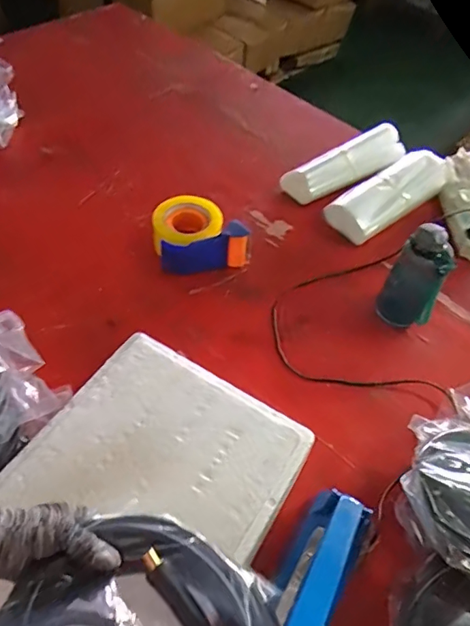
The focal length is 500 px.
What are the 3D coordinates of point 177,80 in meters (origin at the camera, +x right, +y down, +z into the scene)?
(-0.130, -0.523, 1.139)

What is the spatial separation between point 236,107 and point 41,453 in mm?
832

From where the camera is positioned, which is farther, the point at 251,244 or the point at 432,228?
the point at 251,244

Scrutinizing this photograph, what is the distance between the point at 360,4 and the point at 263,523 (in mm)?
2427

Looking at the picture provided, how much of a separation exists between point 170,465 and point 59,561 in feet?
0.551

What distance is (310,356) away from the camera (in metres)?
0.720

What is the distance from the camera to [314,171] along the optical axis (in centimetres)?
90.4

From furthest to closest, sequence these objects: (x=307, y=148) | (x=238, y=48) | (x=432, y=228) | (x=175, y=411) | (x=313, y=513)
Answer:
(x=238, y=48) → (x=307, y=148) → (x=432, y=228) → (x=175, y=411) → (x=313, y=513)

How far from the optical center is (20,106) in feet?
3.050

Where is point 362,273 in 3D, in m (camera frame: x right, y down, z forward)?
(0.208, -0.064, 0.819)

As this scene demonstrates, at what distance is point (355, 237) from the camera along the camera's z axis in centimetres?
86.9

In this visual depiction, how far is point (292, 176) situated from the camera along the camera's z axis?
0.909m

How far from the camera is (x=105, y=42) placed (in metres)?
1.160

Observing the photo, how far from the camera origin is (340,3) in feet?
6.838

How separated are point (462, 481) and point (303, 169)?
0.600 metres

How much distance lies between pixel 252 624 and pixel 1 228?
2.537ft

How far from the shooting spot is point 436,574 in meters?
0.493

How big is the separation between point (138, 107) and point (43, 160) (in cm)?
21.7

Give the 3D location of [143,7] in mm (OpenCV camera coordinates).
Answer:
(-314, -1042, 1739)

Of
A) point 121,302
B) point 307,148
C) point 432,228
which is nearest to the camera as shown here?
point 432,228

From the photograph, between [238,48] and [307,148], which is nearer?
[307,148]

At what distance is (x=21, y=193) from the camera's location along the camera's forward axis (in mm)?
920

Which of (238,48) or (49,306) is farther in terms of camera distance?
(238,48)
